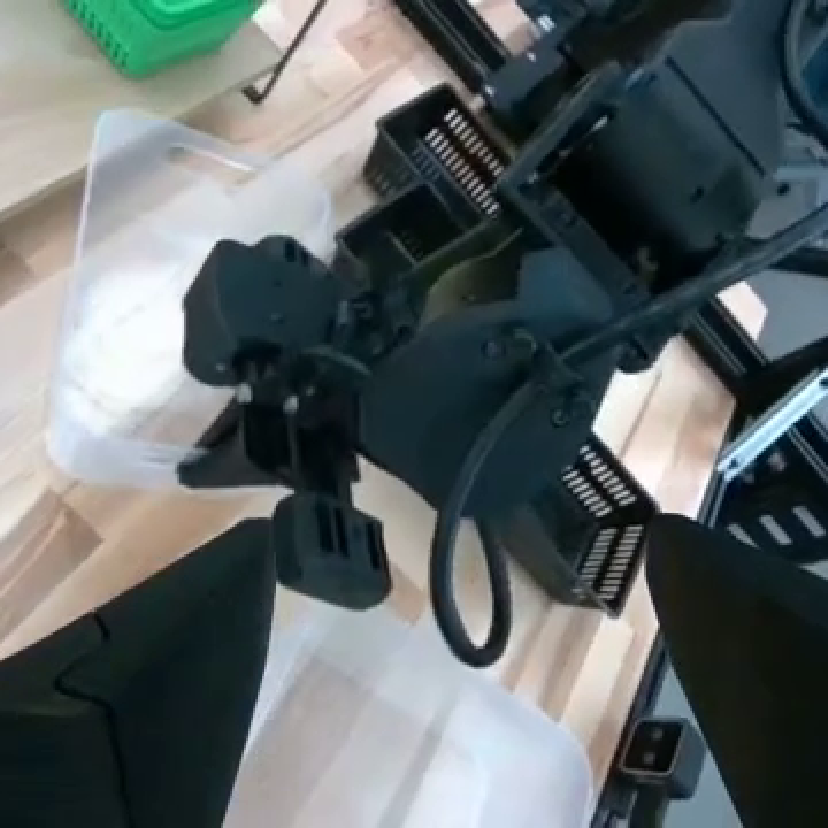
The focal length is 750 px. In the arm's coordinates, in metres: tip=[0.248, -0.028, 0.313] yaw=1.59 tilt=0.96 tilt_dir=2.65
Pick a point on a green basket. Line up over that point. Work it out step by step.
Green basket: pixel (148, 33)
Where the gripper would land: (26, 703)
Error right in the picture ≈ -0.023 m, ignoring height (the point only appears right of the landing spot because of the viewpoint)
Error up in the picture ≈ 0.353 m
Picture right, in the arm's axes = (cos(yaw), sin(yaw)) = (cos(1.59), sin(1.59)) = (-0.019, 1.000)
Picture up, in the arm's axes = (-sin(yaw), cos(yaw)) = (-1.000, -0.019)
Move = error right · picture right + error up · picture up = -0.023 · (-0.019, 1.000) + 0.353 · (-1.000, -0.019) = (-0.353, -0.030) m
Target = tip + move = (0.248, -0.028) + (-0.353, -0.030) = (-0.105, -0.058) m
Distance to move = √((-0.353)² + (-0.030)²) = 0.354 m
Lined up before moving (within 0.02 m)? 0.354 ≥ 0.02, so no
